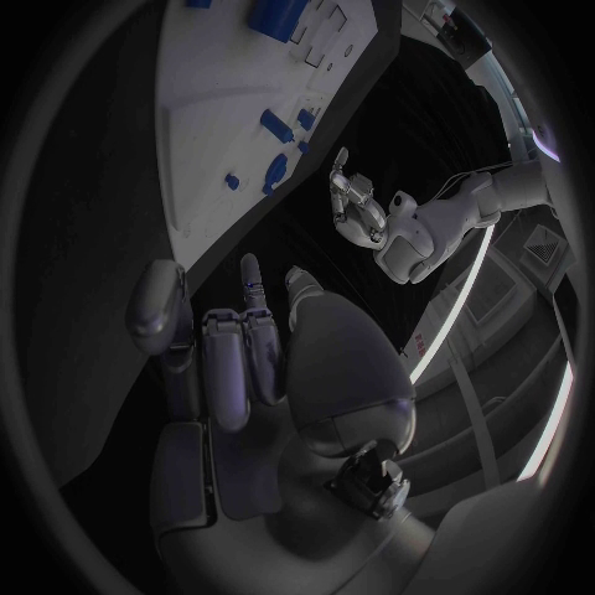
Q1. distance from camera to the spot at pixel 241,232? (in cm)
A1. 39.7 centimeters

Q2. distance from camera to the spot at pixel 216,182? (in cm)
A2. 15.5 centimeters

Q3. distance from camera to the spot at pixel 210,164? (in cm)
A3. 12.5 centimeters

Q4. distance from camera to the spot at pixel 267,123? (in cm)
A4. 13.9 centimeters

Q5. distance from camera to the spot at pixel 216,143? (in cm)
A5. 11.4 centimeters

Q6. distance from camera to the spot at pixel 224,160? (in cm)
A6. 14.2 centimeters

